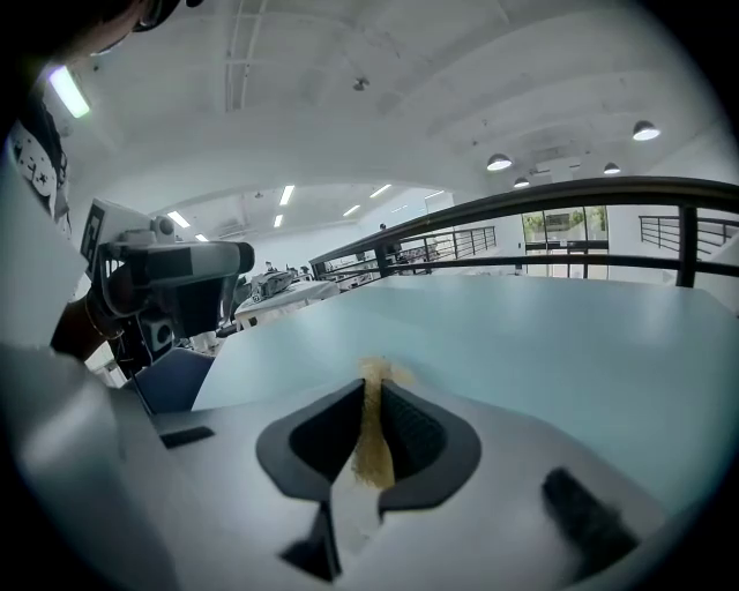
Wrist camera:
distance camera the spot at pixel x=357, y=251 1.46 m, roughly.
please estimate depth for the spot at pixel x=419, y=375 Maybe 0.20 m.
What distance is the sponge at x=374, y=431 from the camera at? That's 0.10 m.
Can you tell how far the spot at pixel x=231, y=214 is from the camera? It's 4.32 m away.
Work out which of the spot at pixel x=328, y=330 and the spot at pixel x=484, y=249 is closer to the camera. The spot at pixel x=328, y=330.
